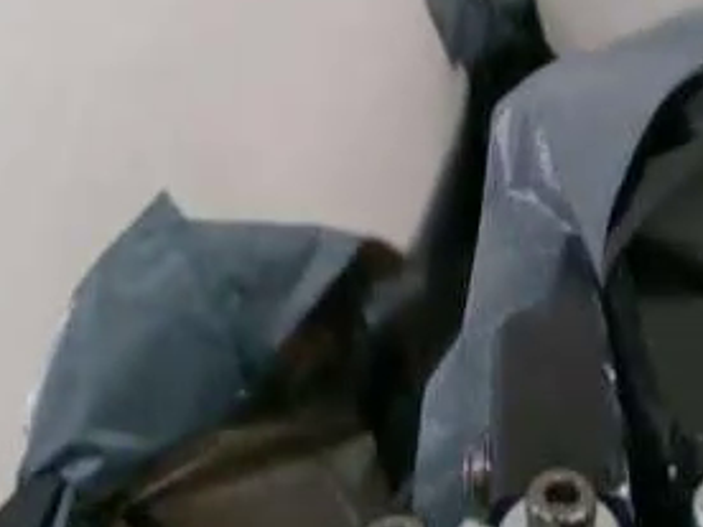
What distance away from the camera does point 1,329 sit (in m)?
0.76

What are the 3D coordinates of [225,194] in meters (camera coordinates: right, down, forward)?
(-0.087, -0.037, 0.620)

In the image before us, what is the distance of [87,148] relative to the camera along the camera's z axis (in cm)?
66.8

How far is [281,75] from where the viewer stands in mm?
577

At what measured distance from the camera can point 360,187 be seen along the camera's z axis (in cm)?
56.5

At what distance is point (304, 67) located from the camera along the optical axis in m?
0.57

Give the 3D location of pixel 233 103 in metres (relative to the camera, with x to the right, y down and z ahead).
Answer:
(-0.079, -0.083, 0.600)

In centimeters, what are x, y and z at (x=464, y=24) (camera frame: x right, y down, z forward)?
(6.4, -10.0, 45.8)

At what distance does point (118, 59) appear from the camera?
0.64m

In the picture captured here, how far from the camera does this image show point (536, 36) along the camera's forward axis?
452 millimetres

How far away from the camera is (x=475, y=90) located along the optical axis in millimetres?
464

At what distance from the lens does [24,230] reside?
71.8cm
